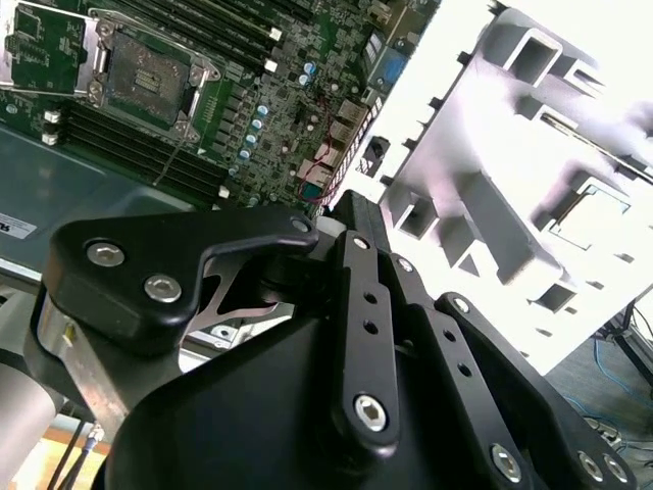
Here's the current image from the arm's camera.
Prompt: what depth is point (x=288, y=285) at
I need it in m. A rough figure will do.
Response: 0.11

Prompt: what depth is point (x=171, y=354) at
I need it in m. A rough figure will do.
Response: 0.07

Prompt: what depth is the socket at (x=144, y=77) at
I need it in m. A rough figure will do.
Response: 0.32

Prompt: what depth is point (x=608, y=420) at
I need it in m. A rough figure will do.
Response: 1.81

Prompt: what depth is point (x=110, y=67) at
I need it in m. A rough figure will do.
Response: 0.31

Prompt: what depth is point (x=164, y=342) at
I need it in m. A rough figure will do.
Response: 0.07

